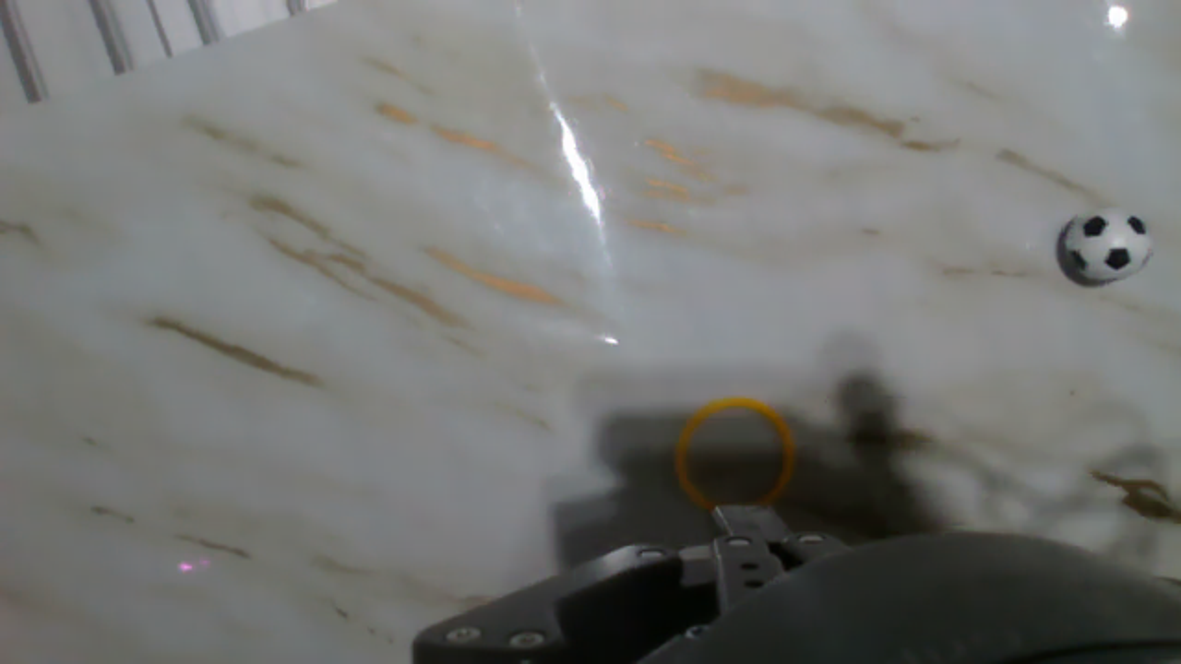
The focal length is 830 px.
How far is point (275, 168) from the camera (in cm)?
34.4
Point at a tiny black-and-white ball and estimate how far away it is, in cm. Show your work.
Pixel: (1104, 238)
Endpoints: (1098, 211), (1115, 279)
Size in the image = sqrt((1115 - 1098)^2 + (279 - 211)^2) = 70 px
True size ≈ 2.9 cm
Depth = focal length * true size / size in the image = 830 * 2.9 / 70 = 34.4 cm
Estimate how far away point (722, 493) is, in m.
0.346
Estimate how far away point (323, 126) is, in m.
0.344
